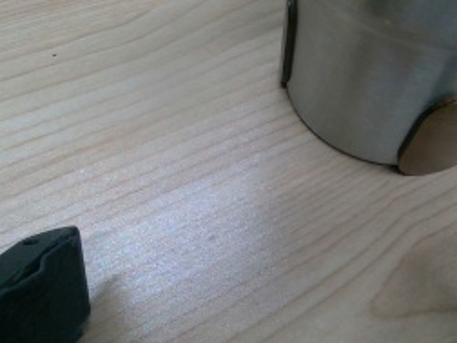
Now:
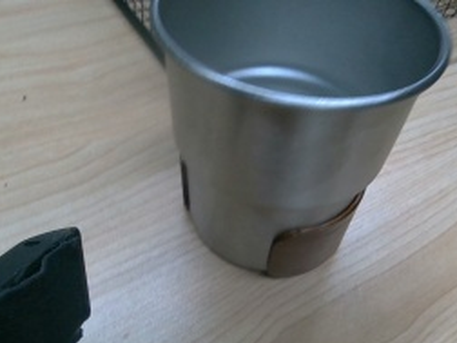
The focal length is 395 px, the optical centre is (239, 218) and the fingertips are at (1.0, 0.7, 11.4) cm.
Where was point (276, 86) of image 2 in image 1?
out of view
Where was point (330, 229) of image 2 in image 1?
out of view
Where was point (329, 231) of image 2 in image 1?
out of view
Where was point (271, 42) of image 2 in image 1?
out of view
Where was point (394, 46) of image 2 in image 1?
out of view
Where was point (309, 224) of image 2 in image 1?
out of view
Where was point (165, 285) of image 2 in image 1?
[260, 178]
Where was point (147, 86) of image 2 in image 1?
out of view
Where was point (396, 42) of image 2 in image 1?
out of view
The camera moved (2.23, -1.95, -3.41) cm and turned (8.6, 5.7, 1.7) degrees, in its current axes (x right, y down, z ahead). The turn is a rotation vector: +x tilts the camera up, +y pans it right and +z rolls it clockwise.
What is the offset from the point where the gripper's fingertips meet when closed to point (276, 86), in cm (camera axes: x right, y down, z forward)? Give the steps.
In image 1: out of view, so can't triangulate
Depth by eye ~ 15.0 cm
Right of the camera = (x - centre x) * depth / focal length = (276 - 239) * 15.0 / 395 = 1.4 cm
Down from the camera = (y - centre y) * depth / focal length = (86 - 218) * 15.0 / 395 = -5.0 cm
From the fingertips = (right, down, depth) - fingertips = (1.4, -5.0, 15.0) - (1.0, 0.7, 11.4) = (0.4, -5.7, 3.6) cm
Between the fingers? no
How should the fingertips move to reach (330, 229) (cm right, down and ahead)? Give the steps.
In image 1: out of view, so can't triangulate
Depth by eye ~ 13.4 cm
Right of the camera = (x - centre x) * depth / focal length = (330 - 239) * 13.4 / 395 = 3.1 cm
Down from the camera = (y - centre y) * depth / focal length = (229 - 218) * 13.4 / 395 = 0.4 cm
From the fingertips = (right, down, depth) - fingertips = (3.1, 0.4, 13.4) - (1.0, 0.7, 11.4) = (2.1, -0.3, 2.0) cm
Between the fingers? no
